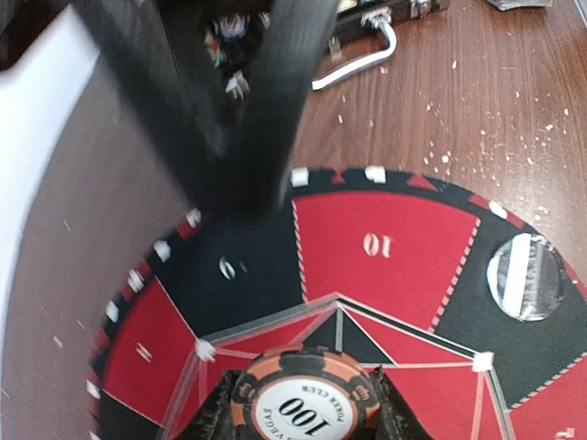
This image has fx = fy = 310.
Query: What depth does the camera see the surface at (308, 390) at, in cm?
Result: 6.8
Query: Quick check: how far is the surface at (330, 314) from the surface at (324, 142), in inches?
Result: 5.3
